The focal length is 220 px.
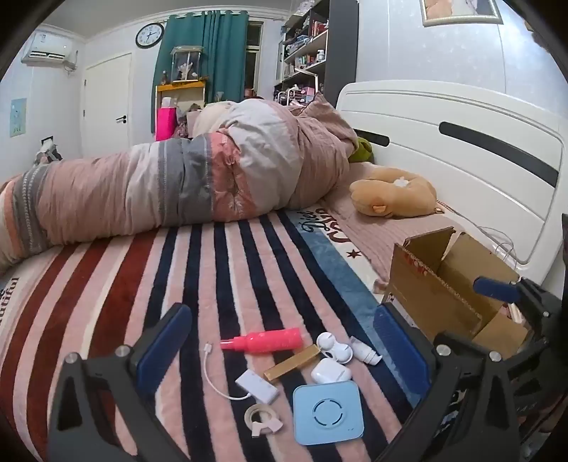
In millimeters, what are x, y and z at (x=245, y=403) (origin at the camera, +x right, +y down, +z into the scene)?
(-48, 209, 219)

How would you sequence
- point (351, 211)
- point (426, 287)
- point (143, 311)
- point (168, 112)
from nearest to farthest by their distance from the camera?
point (426, 287) < point (143, 311) < point (351, 211) < point (168, 112)

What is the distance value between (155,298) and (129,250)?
0.700 ft

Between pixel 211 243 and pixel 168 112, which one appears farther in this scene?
pixel 168 112

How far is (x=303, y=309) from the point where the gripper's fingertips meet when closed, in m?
0.262

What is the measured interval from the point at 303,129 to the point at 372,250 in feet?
1.298

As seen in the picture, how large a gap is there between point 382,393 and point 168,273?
1.518 ft

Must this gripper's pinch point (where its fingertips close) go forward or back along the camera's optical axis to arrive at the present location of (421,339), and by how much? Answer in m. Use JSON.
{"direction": "back", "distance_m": 0.058}

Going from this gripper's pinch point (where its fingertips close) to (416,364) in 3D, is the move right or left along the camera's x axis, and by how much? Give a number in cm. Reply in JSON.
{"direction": "right", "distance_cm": 5.2}

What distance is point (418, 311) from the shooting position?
230 mm

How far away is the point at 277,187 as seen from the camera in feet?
1.984

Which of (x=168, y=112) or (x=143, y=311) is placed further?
(x=168, y=112)

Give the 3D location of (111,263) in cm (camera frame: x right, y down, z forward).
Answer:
(-42.6, 5.6, 41.5)

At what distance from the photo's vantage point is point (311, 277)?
0.453 m

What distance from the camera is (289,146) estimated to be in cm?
54.5

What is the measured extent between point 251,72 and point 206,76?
634 millimetres

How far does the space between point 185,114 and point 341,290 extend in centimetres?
266.7

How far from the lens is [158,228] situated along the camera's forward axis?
1.880 ft

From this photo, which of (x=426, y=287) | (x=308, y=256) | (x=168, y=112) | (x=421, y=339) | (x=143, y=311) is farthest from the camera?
(x=168, y=112)

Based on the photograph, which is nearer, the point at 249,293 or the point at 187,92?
the point at 249,293

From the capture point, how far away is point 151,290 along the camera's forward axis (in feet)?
1.220

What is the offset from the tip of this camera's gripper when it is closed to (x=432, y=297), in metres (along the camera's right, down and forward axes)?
(0.172, 0.030, 0.070)

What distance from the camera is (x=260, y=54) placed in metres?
2.111

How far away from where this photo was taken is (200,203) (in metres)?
0.554

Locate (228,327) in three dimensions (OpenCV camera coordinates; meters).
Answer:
(-0.089, 0.141, 0.326)

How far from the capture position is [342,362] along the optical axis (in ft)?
0.910

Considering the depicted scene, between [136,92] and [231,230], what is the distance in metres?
2.923
